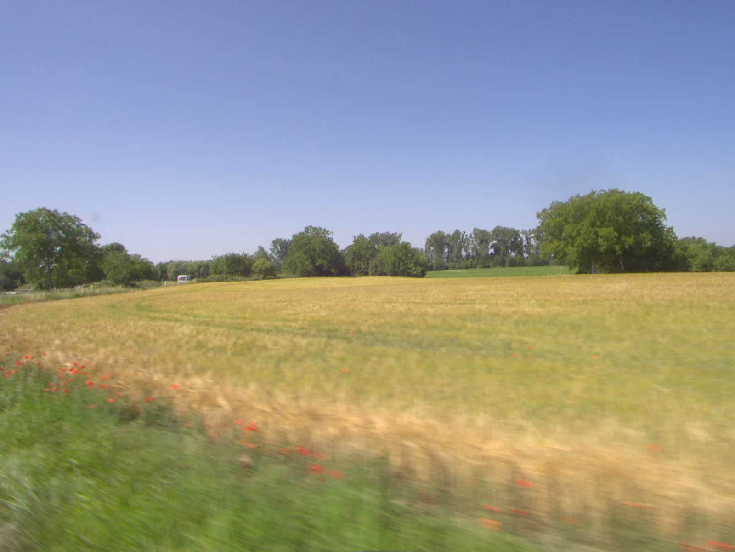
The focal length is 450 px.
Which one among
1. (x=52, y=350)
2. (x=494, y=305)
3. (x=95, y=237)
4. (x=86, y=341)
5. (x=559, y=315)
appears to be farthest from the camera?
(x=95, y=237)

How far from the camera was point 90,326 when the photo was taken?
15.2m

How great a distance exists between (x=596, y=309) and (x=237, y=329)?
12.2 meters

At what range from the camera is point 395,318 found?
611 inches

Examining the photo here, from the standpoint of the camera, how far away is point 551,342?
9971 mm

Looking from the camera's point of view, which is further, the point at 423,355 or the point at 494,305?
the point at 494,305

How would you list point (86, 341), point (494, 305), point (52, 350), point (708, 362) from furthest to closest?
point (494, 305) → point (86, 341) → point (52, 350) → point (708, 362)

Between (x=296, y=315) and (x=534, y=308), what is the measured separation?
901cm

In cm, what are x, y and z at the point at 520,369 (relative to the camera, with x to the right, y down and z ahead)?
(253, 148, 738)

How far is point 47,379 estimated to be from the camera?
294 inches

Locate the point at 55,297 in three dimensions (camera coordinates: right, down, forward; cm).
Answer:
(-2974, 200, 4346)

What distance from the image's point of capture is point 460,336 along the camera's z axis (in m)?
11.0

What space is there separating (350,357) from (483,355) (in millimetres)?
2846

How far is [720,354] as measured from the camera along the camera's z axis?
8.14 meters

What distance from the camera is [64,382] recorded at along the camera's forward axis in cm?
666

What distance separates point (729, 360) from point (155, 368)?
9501 mm

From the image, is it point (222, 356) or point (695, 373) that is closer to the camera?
point (695, 373)

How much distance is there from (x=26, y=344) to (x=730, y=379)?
1267cm

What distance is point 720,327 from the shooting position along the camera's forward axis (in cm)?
1144

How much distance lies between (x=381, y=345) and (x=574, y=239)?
77841mm

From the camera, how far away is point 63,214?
220 ft

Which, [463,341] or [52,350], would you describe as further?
[463,341]

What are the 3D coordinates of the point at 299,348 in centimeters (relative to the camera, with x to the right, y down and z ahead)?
(-149, 155, 998)
